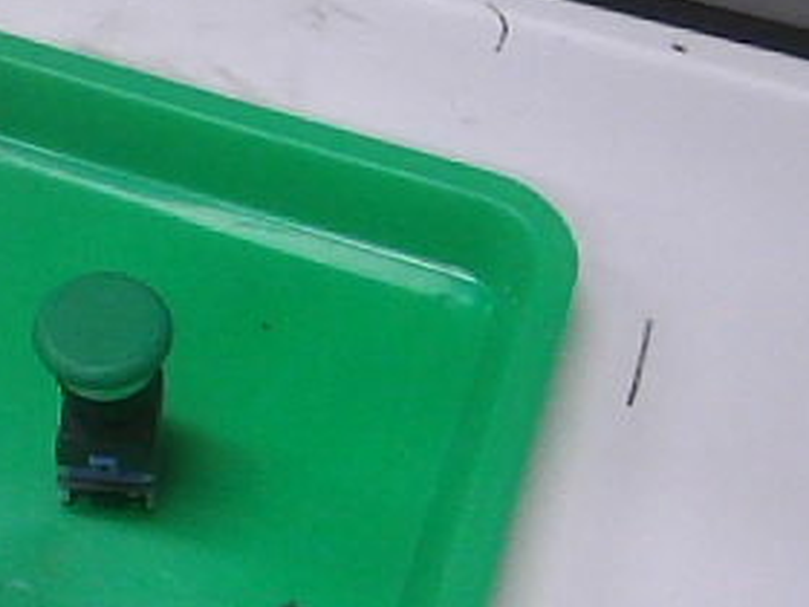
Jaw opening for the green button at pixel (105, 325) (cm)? 3.6 cm, roughly.
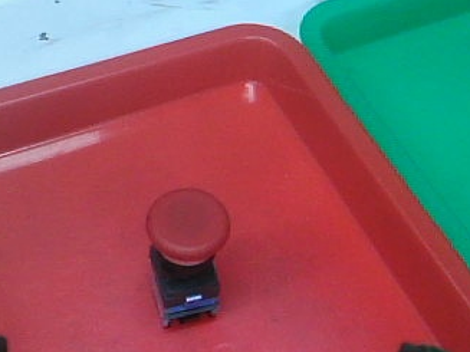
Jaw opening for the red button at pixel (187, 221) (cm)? 3.7 cm, roughly.
